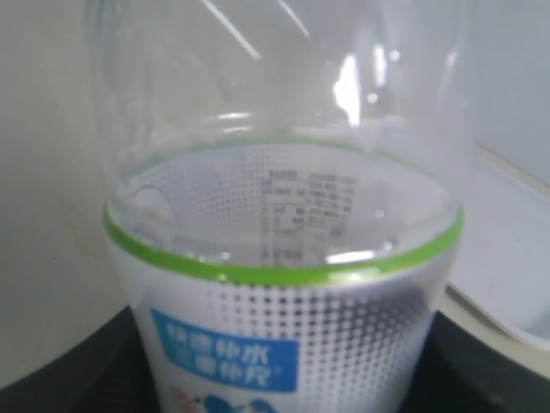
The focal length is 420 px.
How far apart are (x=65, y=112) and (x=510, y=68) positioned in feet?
1.243

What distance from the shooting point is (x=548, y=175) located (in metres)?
0.390

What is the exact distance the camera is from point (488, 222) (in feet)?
1.084

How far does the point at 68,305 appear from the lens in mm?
202

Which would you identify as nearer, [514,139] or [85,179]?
[85,179]

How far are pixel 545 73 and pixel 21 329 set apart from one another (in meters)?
0.413

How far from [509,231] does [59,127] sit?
348mm

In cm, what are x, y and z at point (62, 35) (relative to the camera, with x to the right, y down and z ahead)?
(-22.4, -16.3, 45.3)

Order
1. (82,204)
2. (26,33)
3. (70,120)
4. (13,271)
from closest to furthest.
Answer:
1. (13,271)
2. (82,204)
3. (70,120)
4. (26,33)

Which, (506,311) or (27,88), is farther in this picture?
(27,88)

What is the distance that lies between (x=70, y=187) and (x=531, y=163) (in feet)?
1.278

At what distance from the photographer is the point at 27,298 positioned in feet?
0.660

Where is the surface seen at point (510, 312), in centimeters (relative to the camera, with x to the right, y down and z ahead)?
(14.2, 7.4, 25.6)

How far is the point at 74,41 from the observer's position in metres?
0.448

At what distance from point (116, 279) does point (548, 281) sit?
0.275 metres

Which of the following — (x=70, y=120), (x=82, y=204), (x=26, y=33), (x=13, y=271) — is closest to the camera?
(x=13, y=271)

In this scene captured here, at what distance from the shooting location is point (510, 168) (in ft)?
1.360

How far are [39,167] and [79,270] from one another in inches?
3.79

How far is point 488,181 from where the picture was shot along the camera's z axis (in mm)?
383

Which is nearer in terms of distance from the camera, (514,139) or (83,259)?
(83,259)

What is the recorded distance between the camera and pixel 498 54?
15.03 inches

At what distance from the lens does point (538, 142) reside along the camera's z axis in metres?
0.386

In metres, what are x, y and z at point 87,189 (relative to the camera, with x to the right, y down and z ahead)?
(-0.118, 0.000, 0.270)
